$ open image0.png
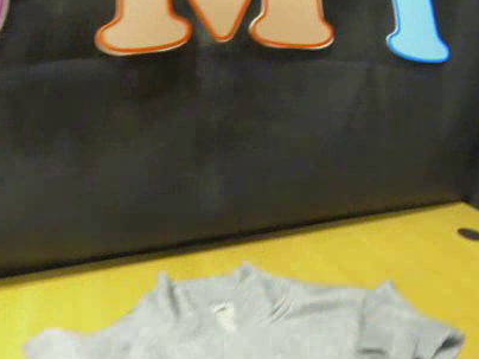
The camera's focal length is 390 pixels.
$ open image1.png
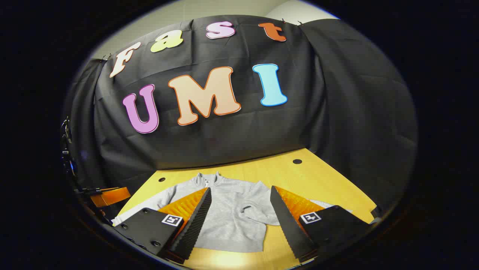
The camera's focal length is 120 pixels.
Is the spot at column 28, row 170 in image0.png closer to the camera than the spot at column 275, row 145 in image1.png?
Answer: yes
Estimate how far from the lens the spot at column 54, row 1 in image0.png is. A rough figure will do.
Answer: 36 centimetres
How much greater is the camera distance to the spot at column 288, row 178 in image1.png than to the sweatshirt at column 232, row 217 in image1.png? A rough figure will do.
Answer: 18 centimetres
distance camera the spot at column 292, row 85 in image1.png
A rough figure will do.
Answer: 63 centimetres
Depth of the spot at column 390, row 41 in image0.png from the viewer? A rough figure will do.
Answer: 53 centimetres
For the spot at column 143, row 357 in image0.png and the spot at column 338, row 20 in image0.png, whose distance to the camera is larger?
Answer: the spot at column 338, row 20 in image0.png
